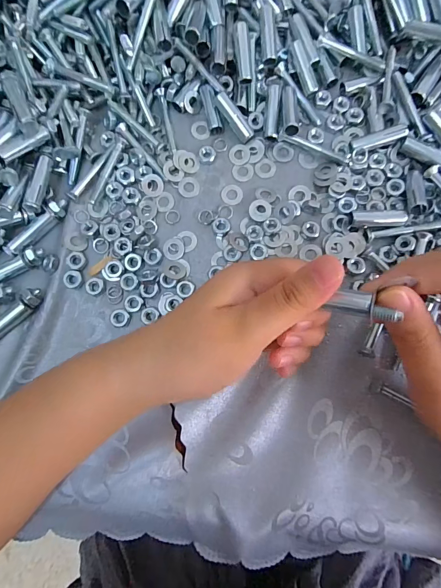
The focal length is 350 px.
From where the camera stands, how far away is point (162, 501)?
23.2 cm

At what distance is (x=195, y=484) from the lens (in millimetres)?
232

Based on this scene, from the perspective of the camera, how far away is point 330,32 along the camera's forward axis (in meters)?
0.276

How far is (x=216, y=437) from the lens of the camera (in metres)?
0.237

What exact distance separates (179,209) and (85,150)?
3.43 inches

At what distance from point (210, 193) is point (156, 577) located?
0.375m

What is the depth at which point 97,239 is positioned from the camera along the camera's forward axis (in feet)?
0.855

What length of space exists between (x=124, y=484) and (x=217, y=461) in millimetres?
65

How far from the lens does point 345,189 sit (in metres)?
0.258

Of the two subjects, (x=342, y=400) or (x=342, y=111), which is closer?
(x=342, y=400)

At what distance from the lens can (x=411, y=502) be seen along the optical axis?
228mm

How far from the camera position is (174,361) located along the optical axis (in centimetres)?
16.2

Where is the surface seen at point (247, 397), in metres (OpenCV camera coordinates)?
(0.019, 0.072, 0.240)

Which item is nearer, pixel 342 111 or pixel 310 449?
pixel 310 449

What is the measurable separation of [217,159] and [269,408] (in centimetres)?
19.1

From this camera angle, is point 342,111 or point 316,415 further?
point 342,111

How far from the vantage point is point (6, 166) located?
243mm

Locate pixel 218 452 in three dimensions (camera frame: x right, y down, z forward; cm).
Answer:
(-0.1, 10.8, 23.5)

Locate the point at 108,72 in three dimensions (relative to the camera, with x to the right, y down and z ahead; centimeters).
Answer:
(-8.6, -17.0, 26.5)

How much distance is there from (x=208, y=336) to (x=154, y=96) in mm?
218

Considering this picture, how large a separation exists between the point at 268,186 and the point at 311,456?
197 millimetres
